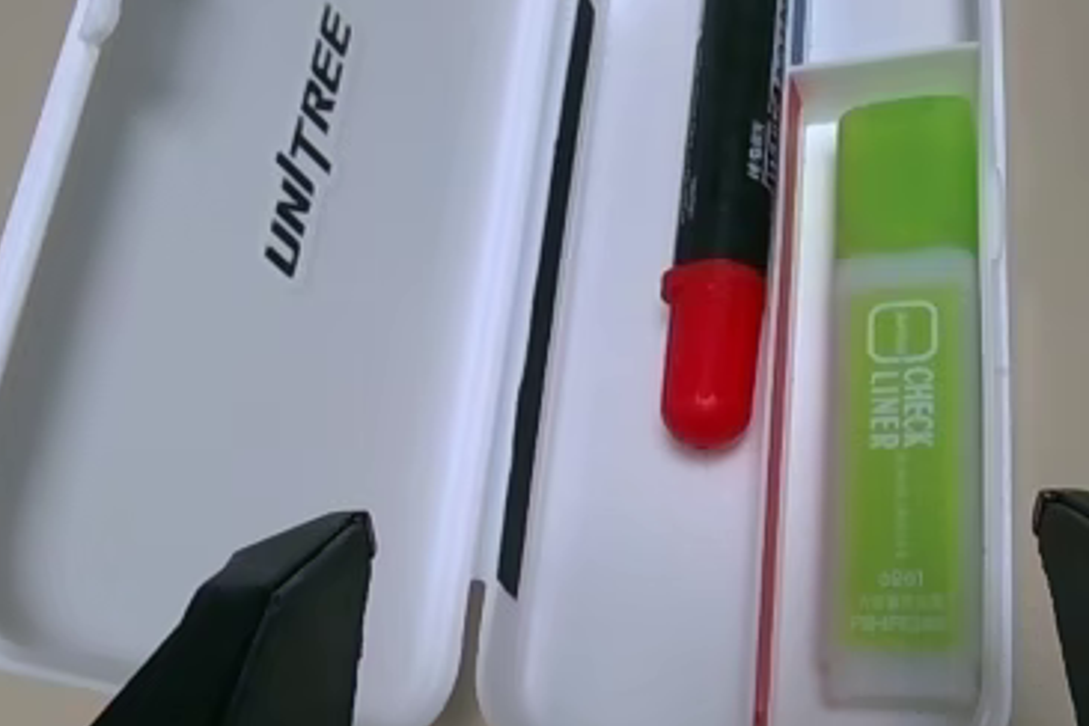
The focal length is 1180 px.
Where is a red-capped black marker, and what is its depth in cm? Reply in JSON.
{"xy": [715, 281], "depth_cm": 21.4}
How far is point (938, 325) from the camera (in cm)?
20.2
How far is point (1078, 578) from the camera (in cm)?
10.9
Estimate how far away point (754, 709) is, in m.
0.190
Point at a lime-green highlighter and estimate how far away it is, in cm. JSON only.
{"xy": [906, 415], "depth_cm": 19.7}
